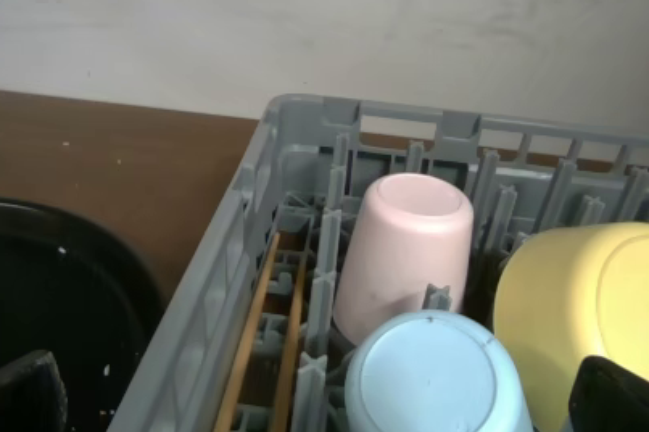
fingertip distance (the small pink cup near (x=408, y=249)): 6.7 in
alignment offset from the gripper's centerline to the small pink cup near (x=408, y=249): right 1.9 in, down 2.5 in
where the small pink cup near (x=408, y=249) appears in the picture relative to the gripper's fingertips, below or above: above
